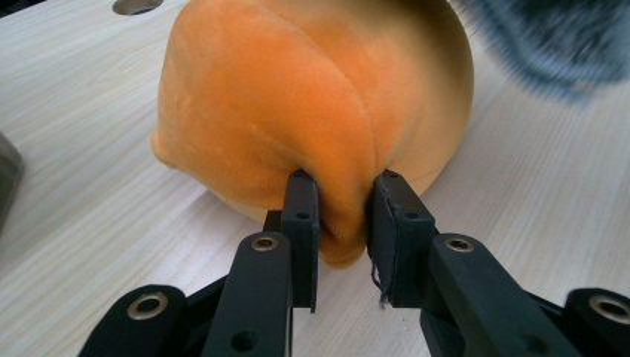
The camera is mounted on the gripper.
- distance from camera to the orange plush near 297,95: 8 centimetres
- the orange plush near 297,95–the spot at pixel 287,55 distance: 1 centimetre
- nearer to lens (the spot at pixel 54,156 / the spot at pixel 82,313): The spot at pixel 82,313
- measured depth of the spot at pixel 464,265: 6 centimetres
